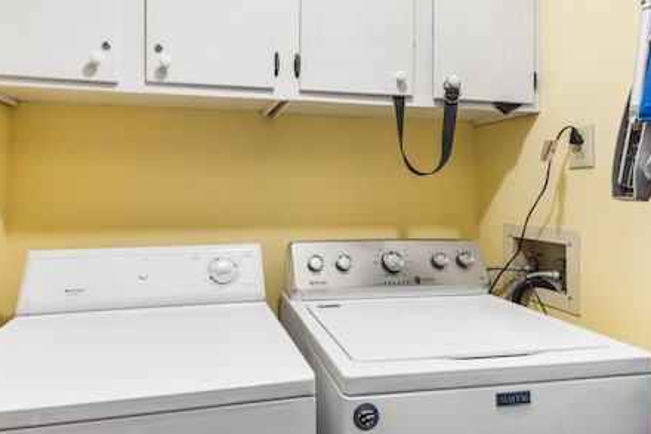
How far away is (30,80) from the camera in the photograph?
1.08m

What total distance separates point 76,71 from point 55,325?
673 mm

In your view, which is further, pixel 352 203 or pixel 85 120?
pixel 352 203

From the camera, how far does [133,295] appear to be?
1241mm

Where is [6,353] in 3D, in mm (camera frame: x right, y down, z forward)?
(-681, 290, 887)

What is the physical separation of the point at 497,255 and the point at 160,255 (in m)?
1.27

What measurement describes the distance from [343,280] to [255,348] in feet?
1.84

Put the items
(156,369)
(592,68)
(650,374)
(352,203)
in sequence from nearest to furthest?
(156,369) < (650,374) < (592,68) < (352,203)

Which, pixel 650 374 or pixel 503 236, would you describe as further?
pixel 503 236

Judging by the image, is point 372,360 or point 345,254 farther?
point 345,254

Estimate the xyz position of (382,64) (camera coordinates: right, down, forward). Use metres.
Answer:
(0.17, -0.48, 1.37)

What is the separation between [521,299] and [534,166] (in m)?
0.47

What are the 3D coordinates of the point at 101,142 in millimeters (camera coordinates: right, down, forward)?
(-792, -261, 1453)

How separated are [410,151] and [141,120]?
107cm

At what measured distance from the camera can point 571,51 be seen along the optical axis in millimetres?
1428

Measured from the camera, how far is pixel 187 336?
1034 mm

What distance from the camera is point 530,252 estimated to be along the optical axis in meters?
1.70

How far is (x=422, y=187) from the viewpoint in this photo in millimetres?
1856

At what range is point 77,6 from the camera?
3.54ft

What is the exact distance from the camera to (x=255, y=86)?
1266 millimetres

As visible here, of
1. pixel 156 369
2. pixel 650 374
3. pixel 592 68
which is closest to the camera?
pixel 156 369

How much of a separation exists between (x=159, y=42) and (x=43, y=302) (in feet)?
2.61

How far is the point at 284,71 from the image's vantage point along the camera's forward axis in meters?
1.29
